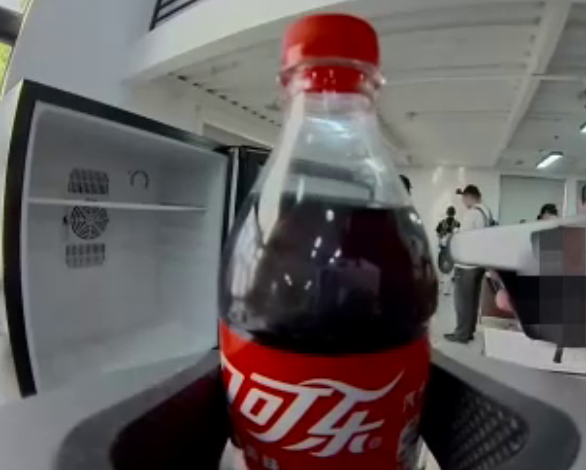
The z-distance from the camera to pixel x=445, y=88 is 2.73 metres.
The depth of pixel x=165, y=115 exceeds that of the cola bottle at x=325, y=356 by 3.40 metres.
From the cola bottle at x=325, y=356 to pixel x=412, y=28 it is 2.67 metres.
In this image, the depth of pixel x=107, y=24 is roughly 2.53 metres.
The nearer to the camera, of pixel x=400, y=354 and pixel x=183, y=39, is pixel x=400, y=354.
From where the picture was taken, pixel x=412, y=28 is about 1.91 metres away.
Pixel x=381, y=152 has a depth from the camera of 0.09 metres.
